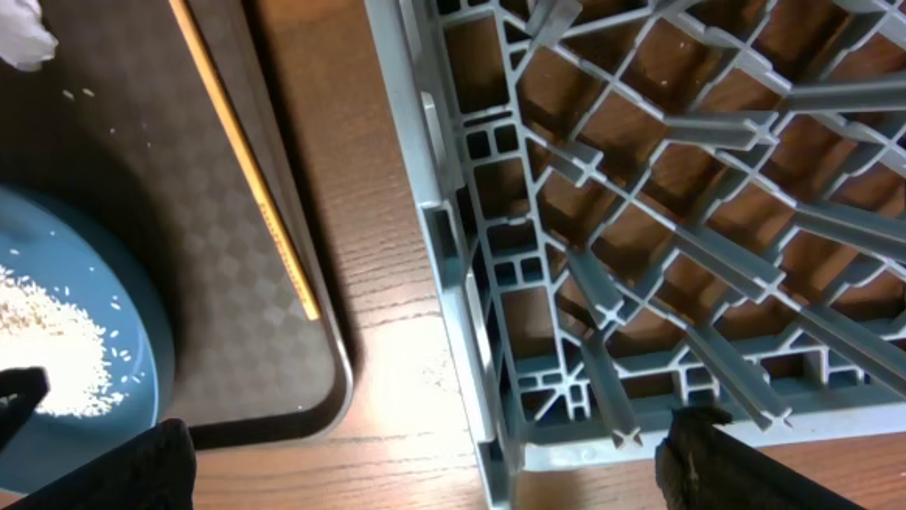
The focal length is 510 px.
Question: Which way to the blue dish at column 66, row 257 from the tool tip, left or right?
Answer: Left, no doubt.

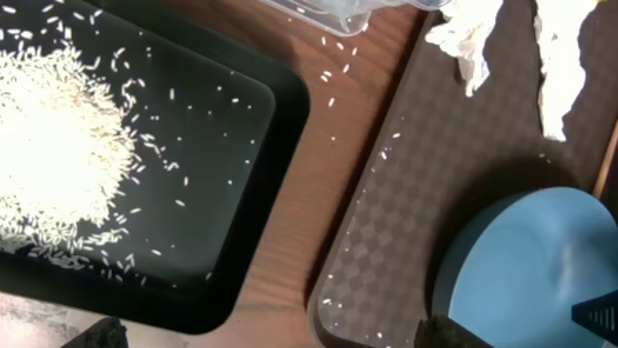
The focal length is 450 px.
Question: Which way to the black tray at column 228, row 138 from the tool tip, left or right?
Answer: Left, no doubt.

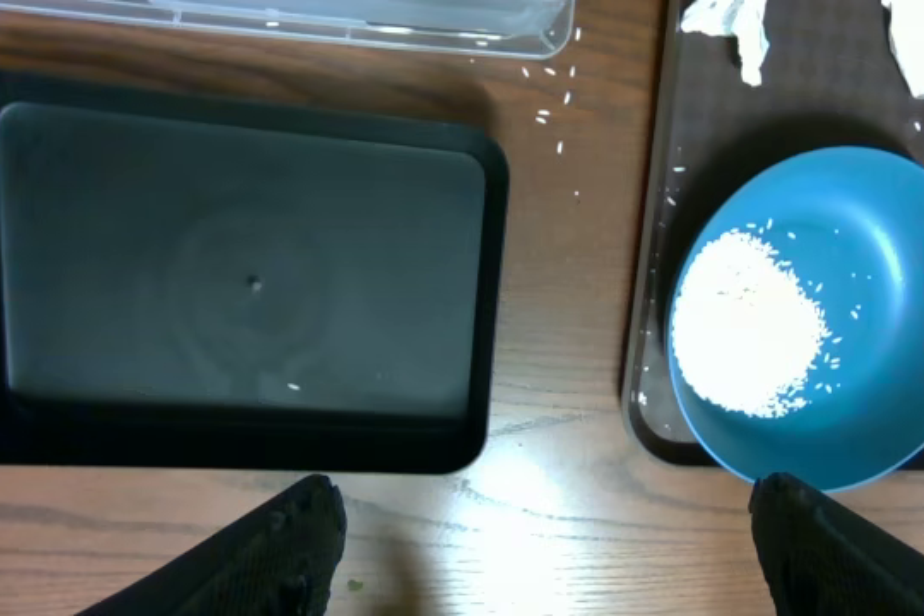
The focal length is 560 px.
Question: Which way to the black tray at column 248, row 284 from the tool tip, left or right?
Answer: Left, no doubt.

